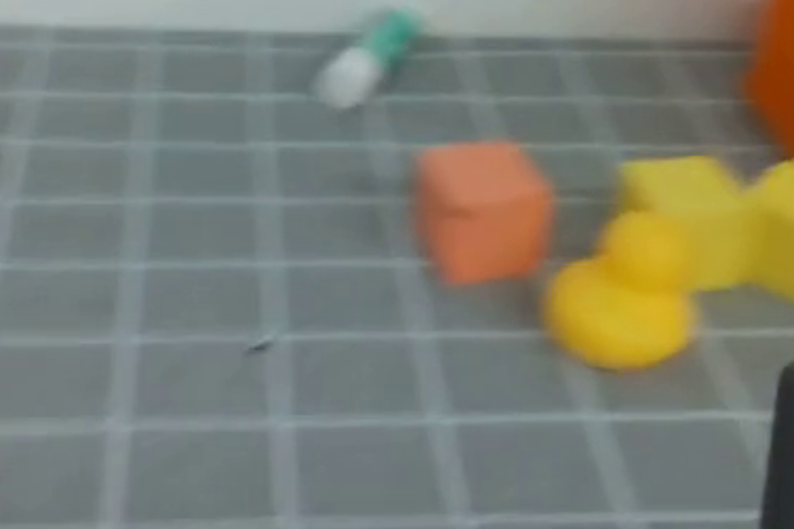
**So how far away from us is the orange block seen at [483, 199] in this picture?
a: 10.9 cm
b: 44.0 cm
c: 21.9 cm
d: 88.4 cm**
b: 44.0 cm

**Does the orange block seen at [483, 199] have a width larger than 8 cm?
a: No
b: Yes**
a: No

